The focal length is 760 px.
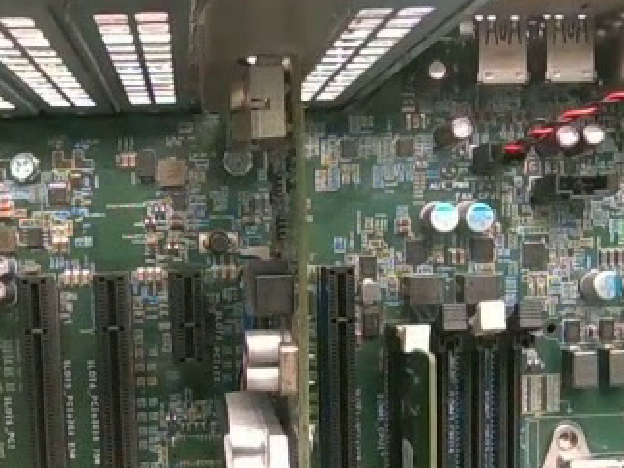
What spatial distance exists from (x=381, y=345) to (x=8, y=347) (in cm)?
10.4

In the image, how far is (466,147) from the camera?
22.2 centimetres

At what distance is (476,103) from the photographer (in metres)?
0.22

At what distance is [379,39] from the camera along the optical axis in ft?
0.46

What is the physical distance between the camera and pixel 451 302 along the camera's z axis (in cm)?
21.7

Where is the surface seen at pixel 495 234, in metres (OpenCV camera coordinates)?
(0.051, 0.001, 0.223)

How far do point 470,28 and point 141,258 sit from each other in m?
0.10

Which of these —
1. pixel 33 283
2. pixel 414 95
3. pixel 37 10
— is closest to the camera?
pixel 37 10

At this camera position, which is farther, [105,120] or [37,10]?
[105,120]

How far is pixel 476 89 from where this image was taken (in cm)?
21.9

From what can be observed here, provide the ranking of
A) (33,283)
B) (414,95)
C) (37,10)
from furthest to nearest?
(414,95)
(33,283)
(37,10)

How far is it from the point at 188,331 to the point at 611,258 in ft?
0.40

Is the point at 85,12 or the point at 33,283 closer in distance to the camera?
the point at 85,12

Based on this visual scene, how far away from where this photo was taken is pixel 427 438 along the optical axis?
20.1 centimetres

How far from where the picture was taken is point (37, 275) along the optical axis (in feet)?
0.66

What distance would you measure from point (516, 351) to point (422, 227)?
0.04 m

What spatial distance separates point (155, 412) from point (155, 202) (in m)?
0.06

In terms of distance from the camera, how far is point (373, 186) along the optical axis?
0.713 feet

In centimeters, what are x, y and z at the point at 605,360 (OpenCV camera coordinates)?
(8.3, 3.6, 22.4)

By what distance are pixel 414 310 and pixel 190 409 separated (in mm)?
69

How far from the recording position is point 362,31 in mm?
134

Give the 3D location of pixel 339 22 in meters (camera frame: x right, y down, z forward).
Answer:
(0.004, -0.034, 0.126)

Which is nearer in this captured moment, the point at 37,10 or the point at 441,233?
the point at 37,10
